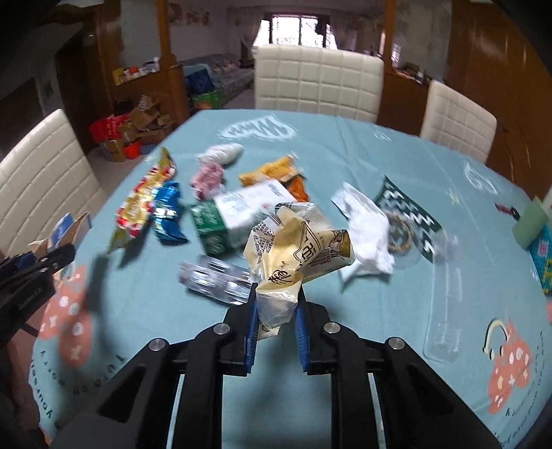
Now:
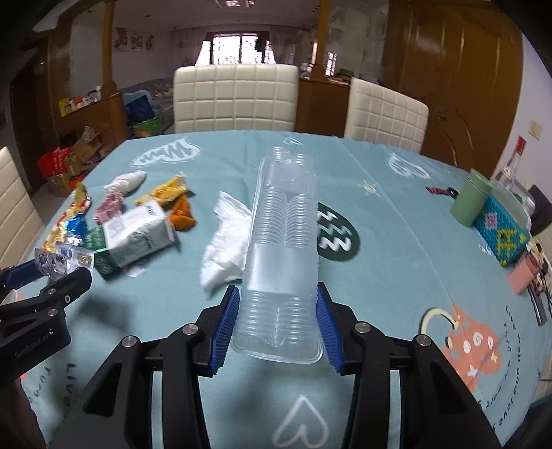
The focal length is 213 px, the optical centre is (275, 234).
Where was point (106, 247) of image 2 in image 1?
[224, 226]
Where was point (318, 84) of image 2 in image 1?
[390, 77]
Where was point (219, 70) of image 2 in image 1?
[305, 52]
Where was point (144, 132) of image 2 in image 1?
[204, 105]
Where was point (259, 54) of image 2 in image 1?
[320, 37]
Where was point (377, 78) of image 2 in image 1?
[442, 76]
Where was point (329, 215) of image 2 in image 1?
[428, 219]
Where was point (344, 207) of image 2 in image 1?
[438, 214]
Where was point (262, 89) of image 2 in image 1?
[349, 78]
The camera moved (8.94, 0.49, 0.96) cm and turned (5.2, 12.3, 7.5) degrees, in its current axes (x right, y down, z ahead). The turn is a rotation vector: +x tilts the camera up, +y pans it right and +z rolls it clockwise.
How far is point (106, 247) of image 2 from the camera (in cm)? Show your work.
In image 1: (224, 226)
Lens distortion: too large to triangulate
Depth: about 16.8 cm
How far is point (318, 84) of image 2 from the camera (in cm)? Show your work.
In image 1: (390, 77)
Lens distortion: too large to triangulate
Depth: about 152.9 cm
